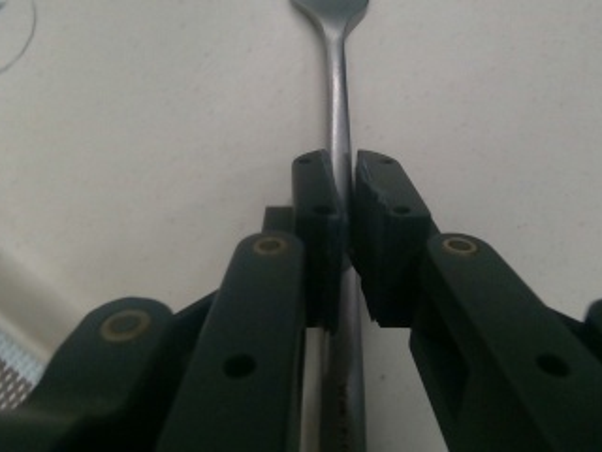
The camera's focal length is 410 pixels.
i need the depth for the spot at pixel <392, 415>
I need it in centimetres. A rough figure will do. 11cm
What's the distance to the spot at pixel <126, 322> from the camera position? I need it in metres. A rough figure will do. 0.06m
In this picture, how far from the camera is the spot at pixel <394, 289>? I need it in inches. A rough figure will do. 3in
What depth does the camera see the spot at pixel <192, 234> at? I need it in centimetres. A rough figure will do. 11cm
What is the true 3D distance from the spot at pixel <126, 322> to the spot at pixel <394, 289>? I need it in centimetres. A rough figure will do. 5cm
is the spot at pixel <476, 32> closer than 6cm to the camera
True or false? false
